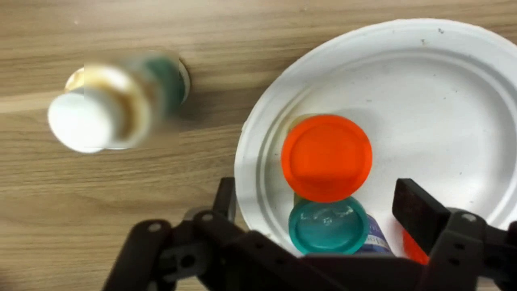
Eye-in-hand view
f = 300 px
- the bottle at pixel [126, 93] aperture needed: 4 cm.
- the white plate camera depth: 20 cm.
